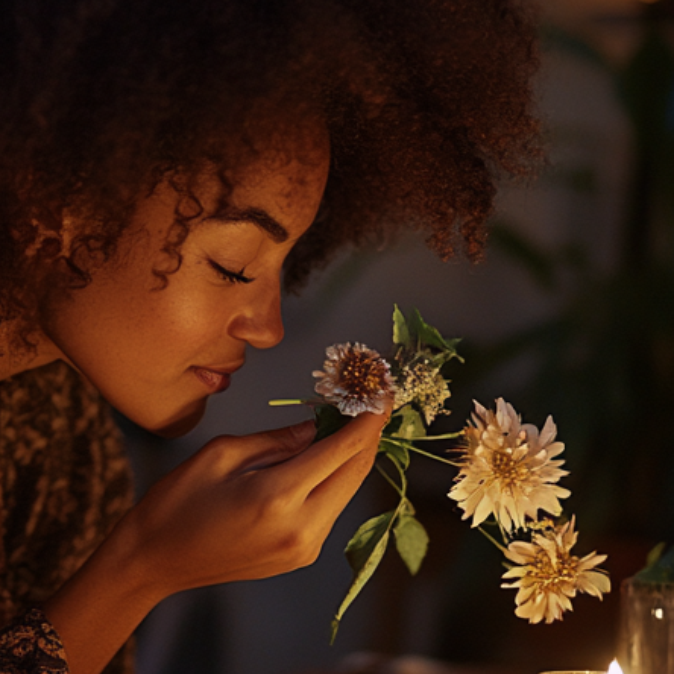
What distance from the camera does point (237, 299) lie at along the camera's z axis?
1365 mm

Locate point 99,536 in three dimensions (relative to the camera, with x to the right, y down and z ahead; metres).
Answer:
(-0.24, 0.20, 1.70)

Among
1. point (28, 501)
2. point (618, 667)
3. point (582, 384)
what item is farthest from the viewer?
point (582, 384)

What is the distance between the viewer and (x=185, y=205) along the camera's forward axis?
1313 millimetres

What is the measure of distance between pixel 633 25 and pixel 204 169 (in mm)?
3242

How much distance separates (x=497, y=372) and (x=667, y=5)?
977 mm

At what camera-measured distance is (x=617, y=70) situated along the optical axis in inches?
155

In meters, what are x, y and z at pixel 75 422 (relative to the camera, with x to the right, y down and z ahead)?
(-0.27, 0.09, 1.72)

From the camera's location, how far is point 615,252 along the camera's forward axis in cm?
436

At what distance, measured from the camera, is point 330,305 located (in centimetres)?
439

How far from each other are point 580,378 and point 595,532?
0.34 metres

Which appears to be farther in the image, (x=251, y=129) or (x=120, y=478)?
(x=120, y=478)

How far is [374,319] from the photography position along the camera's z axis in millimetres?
4439

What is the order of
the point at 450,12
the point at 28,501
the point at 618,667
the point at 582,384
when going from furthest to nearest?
1. the point at 582,384
2. the point at 28,501
3. the point at 450,12
4. the point at 618,667

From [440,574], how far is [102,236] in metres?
3.01

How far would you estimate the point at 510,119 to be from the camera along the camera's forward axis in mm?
1528

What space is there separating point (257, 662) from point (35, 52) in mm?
3440

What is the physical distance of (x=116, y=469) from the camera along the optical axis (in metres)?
1.74

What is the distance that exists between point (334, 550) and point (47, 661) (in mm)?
3273

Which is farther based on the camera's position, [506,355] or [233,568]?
[506,355]

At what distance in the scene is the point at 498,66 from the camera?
58.4 inches

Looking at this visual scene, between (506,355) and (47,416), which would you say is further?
(506,355)

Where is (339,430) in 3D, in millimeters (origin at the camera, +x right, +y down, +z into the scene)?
(1, 70, 1296)
